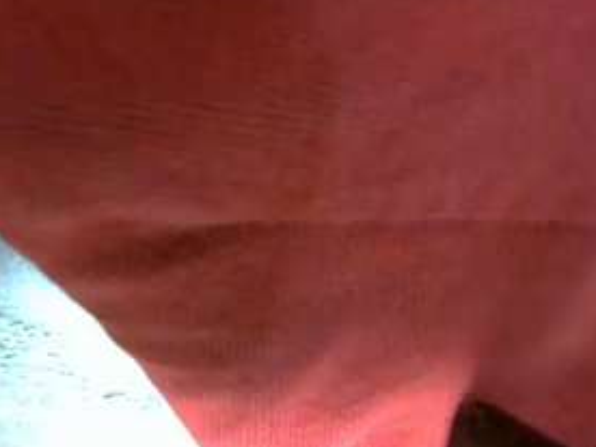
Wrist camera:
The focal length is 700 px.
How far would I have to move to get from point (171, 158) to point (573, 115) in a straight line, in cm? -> Approx. 4.6 centimetres
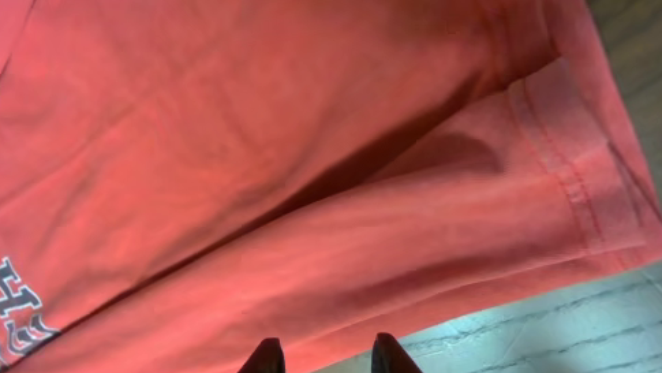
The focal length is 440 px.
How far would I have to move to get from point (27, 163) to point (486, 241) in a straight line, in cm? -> Approx. 24.5 centimetres
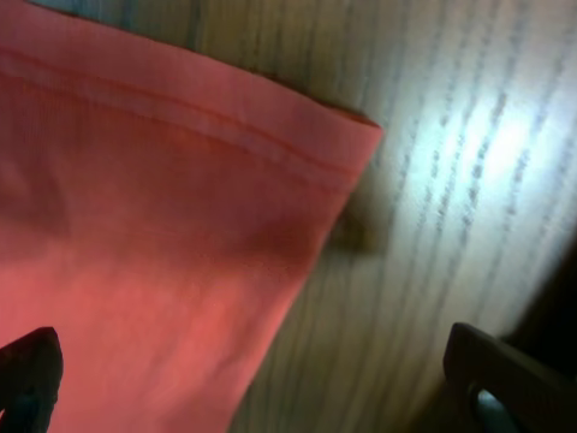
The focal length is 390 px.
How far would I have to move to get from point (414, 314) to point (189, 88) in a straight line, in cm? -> Approx. 9.9 centimetres
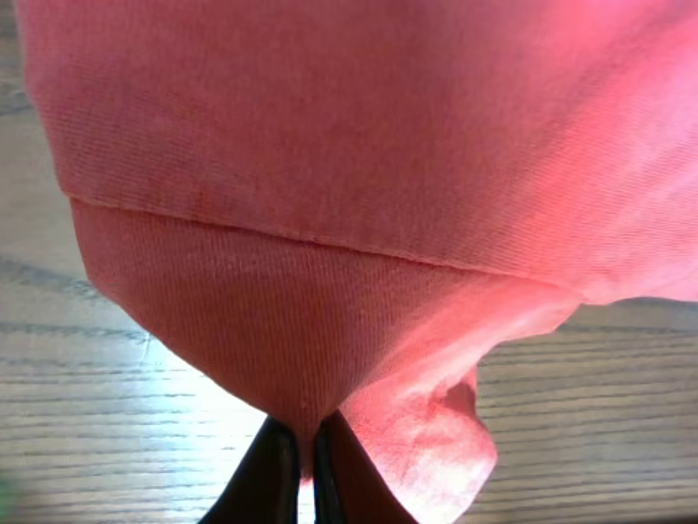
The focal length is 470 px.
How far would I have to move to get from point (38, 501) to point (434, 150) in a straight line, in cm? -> Approx. 19.3 centimetres
